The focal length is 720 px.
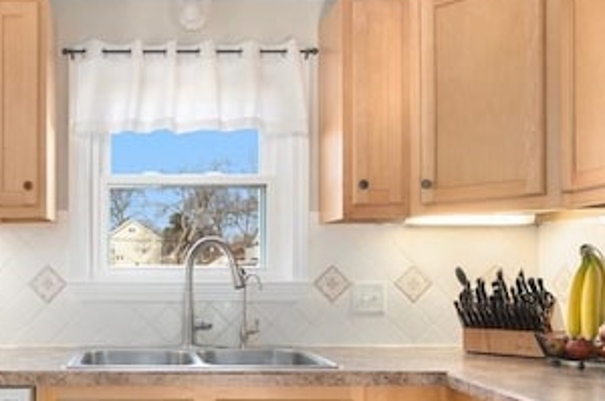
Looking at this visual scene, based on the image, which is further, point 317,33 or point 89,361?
point 317,33

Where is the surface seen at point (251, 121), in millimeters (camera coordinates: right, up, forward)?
(-205, 298, 2845)

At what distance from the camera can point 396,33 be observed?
8.75ft

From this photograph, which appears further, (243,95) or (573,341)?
(243,95)

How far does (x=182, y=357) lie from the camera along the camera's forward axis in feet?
8.42

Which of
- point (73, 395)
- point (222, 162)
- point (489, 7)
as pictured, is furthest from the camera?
point (222, 162)

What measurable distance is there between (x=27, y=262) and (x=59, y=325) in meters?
0.27

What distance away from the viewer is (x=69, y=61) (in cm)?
280

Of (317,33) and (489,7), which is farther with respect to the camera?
(317,33)

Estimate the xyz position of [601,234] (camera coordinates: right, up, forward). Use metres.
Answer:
(0.98, -0.13, 2.57)

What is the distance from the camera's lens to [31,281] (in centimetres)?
268

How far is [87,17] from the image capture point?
2843 mm

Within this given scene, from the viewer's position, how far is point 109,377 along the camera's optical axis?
203cm

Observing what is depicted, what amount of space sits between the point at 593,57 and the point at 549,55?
20 centimetres

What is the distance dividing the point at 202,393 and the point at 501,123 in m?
1.26

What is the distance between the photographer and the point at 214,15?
293 centimetres

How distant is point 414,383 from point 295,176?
41.2 inches

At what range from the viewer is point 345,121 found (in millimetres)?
2613

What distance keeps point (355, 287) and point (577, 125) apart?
1.01m

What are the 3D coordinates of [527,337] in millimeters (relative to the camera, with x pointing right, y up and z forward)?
(736, -463, 2499)

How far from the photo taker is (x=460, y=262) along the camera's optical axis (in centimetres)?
294

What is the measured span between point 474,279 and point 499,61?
34.7 inches

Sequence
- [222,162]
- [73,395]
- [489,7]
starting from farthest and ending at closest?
[222,162] > [489,7] > [73,395]
